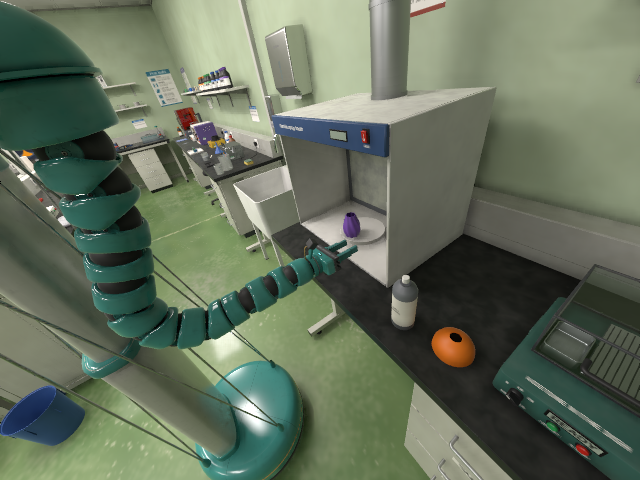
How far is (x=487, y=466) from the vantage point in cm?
60.4

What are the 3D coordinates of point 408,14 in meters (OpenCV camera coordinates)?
(0.259, -0.661, 0.698)

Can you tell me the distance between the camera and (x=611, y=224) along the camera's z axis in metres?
0.665

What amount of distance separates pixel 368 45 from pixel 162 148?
552.0cm

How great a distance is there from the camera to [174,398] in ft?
2.523

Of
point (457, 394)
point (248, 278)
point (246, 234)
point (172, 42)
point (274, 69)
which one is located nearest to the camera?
point (457, 394)

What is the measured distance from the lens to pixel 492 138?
2.774 feet

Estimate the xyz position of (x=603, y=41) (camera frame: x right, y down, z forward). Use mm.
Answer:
(680, -476, 571)

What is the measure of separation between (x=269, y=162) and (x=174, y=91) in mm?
4254

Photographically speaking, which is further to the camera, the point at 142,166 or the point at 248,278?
the point at 142,166

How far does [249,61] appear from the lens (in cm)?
210.5

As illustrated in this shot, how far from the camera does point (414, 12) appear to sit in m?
0.874

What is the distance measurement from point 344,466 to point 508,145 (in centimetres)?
153.4

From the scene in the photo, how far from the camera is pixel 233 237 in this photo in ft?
9.839

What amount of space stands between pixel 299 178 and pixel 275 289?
63.4 cm

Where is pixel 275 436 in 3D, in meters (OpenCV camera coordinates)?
(-0.207, 0.913, 1.107)

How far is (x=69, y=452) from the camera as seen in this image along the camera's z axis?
1.360 metres

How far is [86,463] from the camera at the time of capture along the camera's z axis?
1305mm

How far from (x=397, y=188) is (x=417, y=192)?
0.095 m

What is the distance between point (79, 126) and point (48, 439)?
80.35 inches

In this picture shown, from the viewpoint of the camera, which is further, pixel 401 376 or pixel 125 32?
pixel 125 32

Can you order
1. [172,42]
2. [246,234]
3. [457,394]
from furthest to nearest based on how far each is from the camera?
1. [172,42]
2. [246,234]
3. [457,394]

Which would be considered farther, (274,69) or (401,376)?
(274,69)
